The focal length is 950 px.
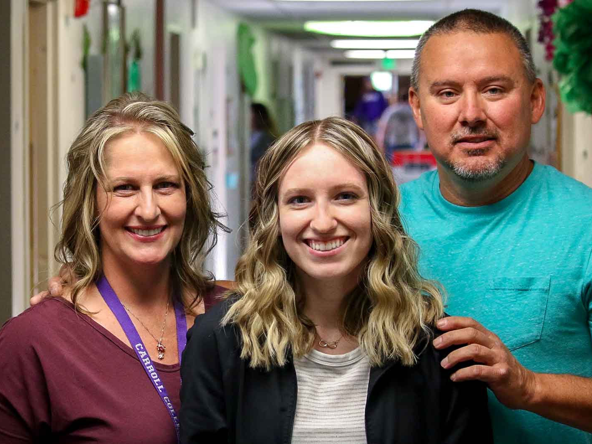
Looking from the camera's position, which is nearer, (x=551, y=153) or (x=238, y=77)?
(x=551, y=153)

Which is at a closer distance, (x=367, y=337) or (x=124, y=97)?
(x=367, y=337)

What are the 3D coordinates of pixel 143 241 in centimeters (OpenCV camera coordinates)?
(-29, 4, 180)

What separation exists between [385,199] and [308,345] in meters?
0.29

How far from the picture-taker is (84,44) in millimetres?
4883

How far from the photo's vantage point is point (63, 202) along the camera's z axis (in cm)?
187

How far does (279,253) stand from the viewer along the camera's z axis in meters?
1.69

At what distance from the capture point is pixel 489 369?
1509 mm

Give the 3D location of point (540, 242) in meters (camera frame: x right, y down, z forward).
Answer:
(0.45, 0.04, 1.73)

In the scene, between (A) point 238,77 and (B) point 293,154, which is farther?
(A) point 238,77

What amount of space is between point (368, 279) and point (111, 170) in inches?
20.7

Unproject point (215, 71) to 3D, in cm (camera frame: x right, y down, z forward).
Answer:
(-73, -137, 866)

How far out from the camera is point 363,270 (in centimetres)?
167

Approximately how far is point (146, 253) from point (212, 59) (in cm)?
696

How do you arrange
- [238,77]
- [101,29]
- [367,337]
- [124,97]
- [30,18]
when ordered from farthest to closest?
[238,77]
[101,29]
[30,18]
[124,97]
[367,337]

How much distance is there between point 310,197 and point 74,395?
22.1 inches

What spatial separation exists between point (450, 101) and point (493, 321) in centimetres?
42

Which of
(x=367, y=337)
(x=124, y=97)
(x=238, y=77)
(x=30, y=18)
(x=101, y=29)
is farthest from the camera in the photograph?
(x=238, y=77)

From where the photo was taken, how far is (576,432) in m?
1.73

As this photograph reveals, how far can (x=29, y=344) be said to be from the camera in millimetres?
1725

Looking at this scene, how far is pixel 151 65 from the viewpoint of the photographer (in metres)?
6.36

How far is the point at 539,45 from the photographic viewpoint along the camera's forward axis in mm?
5646

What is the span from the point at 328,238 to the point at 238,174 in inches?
343
